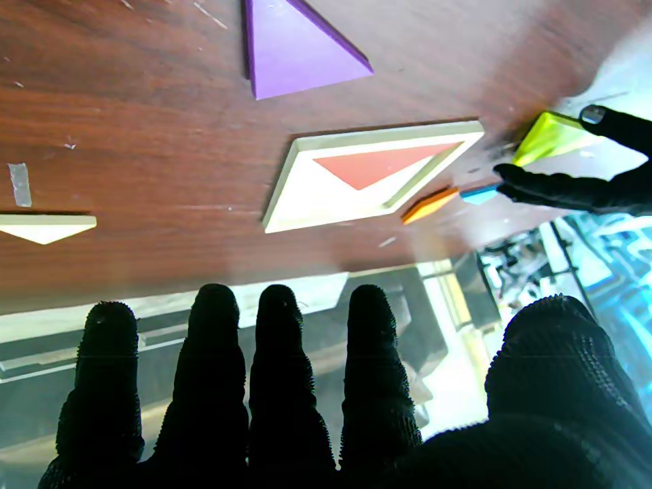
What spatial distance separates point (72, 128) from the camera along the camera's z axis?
0.606ft

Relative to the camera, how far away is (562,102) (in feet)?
1.105

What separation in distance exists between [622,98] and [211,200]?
0.381 meters

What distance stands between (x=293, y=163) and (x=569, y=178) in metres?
0.243

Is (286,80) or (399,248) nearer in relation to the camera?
(286,80)

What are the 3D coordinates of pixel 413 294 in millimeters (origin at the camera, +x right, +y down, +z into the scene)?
(234, 137, 1054)

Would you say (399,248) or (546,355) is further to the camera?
(399,248)

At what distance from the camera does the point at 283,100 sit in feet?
0.717

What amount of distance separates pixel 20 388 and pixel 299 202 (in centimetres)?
45.8

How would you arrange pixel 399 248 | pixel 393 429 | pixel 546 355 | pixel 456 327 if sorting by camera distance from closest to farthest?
pixel 546 355 → pixel 393 429 → pixel 399 248 → pixel 456 327

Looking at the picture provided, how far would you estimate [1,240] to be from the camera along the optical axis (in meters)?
0.271

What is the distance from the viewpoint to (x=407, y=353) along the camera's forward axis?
969mm

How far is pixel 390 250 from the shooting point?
768 mm

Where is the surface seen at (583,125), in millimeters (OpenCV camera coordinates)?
(218, -102, 343)

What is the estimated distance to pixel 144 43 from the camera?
15.2 cm

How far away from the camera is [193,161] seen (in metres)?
0.251

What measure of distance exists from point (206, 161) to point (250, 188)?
65mm

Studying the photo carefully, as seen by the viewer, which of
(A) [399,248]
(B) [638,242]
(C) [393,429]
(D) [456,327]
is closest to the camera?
(C) [393,429]

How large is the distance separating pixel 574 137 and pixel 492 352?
0.924m

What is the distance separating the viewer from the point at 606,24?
24.6 centimetres

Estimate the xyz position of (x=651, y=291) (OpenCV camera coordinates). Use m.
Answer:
(1.712, 0.251, 2.154)

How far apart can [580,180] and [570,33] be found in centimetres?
14.1

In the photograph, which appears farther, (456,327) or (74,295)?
(456,327)
